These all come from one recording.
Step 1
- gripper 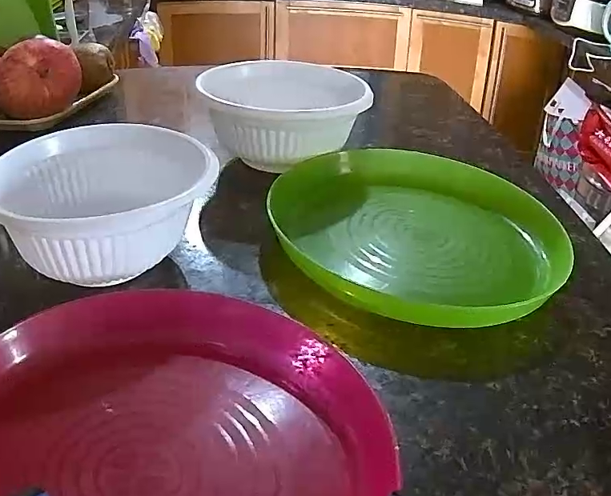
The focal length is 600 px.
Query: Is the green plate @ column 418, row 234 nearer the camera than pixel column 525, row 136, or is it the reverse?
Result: The green plate @ column 418, row 234.
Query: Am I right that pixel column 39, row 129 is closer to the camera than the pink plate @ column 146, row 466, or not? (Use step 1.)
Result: No.
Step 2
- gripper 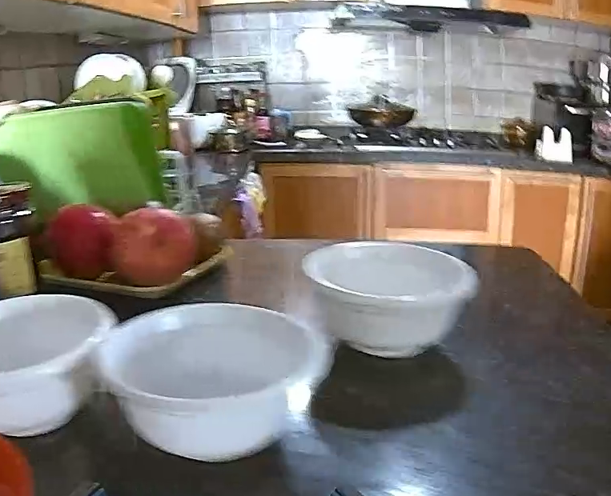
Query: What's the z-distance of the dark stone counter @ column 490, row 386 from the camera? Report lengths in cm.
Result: 40.7 centimeters.
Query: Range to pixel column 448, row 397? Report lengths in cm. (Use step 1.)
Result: 26.0 centimeters.
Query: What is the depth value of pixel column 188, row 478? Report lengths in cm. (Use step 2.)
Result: 30.6 centimeters.
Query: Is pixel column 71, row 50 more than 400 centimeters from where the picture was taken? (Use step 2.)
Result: No.
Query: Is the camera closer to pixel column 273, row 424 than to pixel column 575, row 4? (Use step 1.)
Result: Yes.
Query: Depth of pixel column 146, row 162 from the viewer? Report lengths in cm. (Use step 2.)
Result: 71.8 centimeters.
